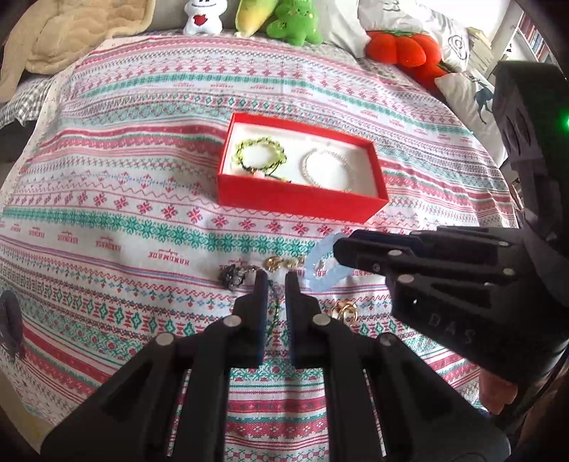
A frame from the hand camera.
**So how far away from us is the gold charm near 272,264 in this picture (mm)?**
213

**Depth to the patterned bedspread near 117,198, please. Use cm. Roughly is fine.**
19

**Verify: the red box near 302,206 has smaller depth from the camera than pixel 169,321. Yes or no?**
no

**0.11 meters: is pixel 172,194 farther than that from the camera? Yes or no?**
yes

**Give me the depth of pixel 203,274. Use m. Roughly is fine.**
0.20

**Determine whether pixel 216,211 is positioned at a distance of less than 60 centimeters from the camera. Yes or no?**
yes

